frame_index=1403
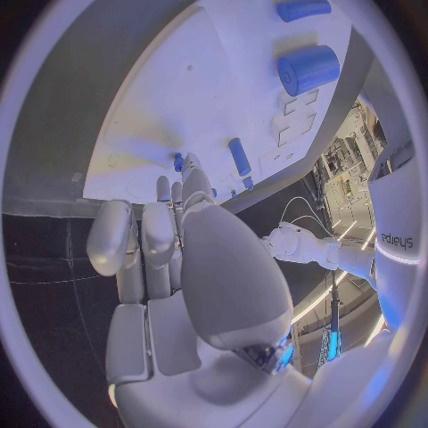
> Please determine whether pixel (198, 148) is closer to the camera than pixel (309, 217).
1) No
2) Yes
2)
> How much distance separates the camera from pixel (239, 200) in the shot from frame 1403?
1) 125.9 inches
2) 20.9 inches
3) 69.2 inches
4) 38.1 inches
2)
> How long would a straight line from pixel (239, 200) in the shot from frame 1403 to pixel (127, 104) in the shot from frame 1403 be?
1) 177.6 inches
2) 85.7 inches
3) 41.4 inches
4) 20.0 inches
4)
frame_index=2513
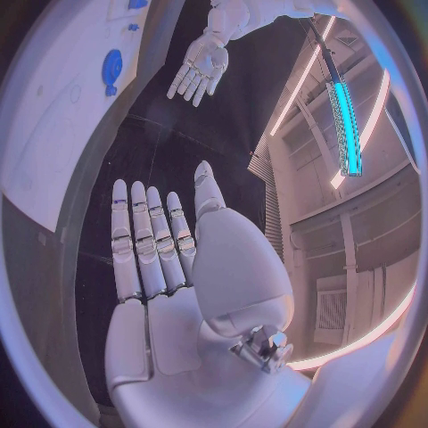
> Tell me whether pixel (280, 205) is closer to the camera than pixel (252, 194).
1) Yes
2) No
2)
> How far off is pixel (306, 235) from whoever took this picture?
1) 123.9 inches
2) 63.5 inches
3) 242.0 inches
2)
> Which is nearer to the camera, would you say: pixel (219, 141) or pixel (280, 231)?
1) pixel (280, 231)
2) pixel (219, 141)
2)
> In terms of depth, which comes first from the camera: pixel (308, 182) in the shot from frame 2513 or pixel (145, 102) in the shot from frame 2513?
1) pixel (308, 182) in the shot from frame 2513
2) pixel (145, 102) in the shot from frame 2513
2)
